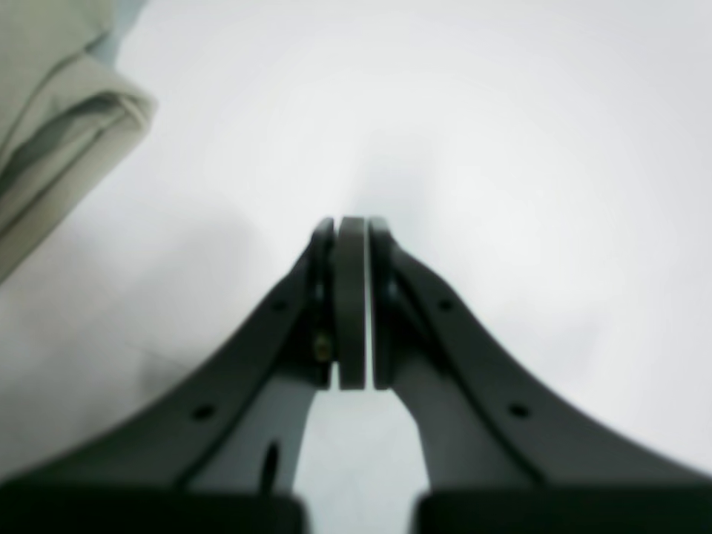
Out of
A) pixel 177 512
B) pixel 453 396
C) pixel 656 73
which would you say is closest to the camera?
pixel 177 512

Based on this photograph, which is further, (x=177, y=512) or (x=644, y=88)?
(x=644, y=88)

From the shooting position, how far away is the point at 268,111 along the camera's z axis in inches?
8.22

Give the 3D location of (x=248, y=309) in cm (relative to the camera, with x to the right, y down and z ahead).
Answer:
(-4.6, 1.8, 17.6)

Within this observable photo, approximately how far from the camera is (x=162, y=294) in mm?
177

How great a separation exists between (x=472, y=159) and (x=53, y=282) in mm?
202

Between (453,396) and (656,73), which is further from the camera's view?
(656,73)

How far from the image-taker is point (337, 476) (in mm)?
161

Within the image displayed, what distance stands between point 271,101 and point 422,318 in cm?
17.1

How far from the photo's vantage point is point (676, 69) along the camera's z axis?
0.775 feet

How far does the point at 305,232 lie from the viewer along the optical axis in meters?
0.19

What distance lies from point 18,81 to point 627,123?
0.31m

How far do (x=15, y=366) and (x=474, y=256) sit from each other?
200mm

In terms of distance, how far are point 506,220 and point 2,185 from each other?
0.772ft

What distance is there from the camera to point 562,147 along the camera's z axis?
21.5 centimetres

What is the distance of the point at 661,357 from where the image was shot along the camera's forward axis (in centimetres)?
18.4

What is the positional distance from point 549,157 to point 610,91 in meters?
0.06

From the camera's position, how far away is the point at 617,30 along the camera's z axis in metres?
0.24

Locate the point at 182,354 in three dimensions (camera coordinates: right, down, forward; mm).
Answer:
(-72, 36, 170)

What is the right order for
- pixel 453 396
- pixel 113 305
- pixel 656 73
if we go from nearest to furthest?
pixel 453 396, pixel 113 305, pixel 656 73

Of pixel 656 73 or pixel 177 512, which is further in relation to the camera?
pixel 656 73

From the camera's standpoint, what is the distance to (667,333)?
0.616ft

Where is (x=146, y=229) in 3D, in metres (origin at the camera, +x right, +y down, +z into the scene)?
(-0.095, -0.017, 0.185)
